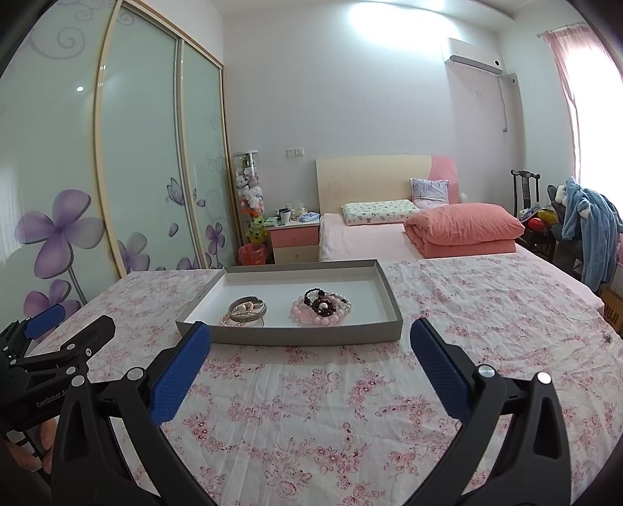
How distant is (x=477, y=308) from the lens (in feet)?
1.058

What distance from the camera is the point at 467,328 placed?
285 millimetres

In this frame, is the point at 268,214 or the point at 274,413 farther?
the point at 268,214

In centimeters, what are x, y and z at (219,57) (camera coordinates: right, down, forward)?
(-99.0, -210.5, 180.4)

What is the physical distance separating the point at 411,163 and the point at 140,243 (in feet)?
7.830

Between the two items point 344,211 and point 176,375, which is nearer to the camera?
point 176,375

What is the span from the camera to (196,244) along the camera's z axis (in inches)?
66.30

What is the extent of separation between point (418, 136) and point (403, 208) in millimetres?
883

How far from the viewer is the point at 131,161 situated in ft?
3.188

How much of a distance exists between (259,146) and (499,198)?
9.451ft

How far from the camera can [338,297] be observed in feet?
1.307

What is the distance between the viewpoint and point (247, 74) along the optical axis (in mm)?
1975

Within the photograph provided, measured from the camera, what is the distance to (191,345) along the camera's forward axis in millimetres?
88

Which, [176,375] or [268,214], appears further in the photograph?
[268,214]

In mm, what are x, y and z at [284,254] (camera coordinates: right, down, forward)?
(-247, 16, 2237)

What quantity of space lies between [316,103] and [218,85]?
3.471 feet

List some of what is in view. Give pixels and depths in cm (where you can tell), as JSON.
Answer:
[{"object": "small pink bead bracelet", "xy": [246, 308]}, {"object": "pink floral cloth", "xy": [351, 409], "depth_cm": 20.6}, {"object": "shallow grey cardboard tray", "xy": [296, 337], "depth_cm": 29.8}]

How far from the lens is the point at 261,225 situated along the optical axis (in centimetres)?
227.5
